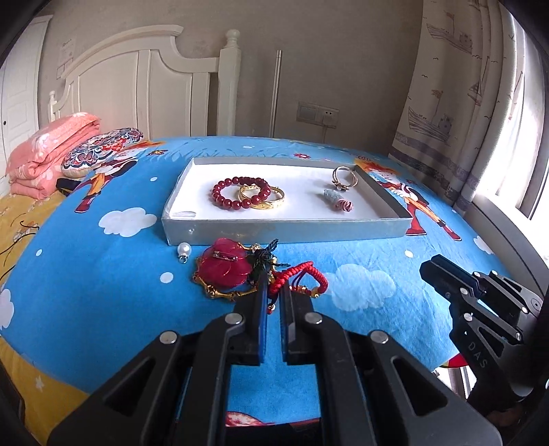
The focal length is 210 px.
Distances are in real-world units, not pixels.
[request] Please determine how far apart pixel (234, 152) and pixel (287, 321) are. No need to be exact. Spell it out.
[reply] four hundred twenty-three millimetres
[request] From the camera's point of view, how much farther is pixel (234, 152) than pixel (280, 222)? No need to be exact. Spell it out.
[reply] two hundred forty-one millimetres
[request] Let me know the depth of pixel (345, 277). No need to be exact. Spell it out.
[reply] one hundred ninety millimetres
